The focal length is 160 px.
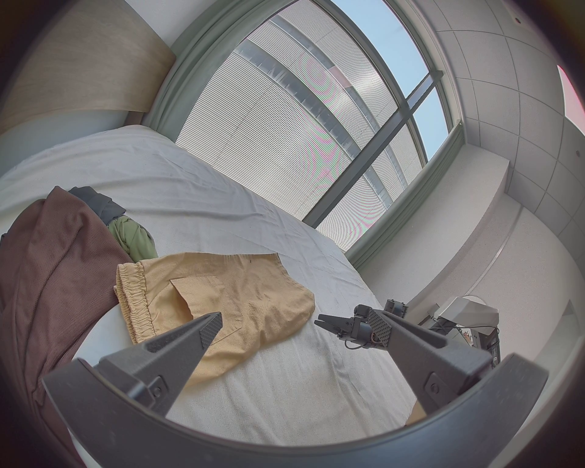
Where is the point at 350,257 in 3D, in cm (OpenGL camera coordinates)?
(72.6, -28.9, -188.6)

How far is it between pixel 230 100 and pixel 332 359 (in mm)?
1438

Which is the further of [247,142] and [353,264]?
[353,264]

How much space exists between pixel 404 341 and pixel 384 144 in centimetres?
172.5

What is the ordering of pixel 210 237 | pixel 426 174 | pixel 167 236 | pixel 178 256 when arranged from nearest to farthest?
pixel 178 256, pixel 167 236, pixel 210 237, pixel 426 174

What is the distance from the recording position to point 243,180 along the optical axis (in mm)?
1182

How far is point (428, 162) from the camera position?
1.52 meters

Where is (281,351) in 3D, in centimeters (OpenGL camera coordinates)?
(-2.5, -25.8, -29.8)

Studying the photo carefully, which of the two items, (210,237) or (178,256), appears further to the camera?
(210,237)

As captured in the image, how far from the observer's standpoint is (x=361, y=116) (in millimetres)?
1168

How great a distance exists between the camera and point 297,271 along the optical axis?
630 mm

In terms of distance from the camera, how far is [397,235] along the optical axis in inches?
74.69

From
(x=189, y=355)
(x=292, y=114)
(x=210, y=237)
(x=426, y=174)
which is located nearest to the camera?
(x=189, y=355)

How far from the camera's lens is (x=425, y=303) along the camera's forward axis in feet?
5.90

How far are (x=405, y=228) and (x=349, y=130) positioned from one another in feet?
4.81

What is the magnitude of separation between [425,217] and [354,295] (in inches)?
67.87

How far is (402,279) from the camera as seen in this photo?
1.66m

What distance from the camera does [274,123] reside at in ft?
3.32

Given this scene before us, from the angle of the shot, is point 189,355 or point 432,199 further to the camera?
point 432,199

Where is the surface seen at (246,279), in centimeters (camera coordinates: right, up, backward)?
(-11.7, -11.6, -38.6)

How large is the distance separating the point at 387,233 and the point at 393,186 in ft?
1.95

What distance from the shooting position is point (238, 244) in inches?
19.67

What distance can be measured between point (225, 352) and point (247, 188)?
1034mm
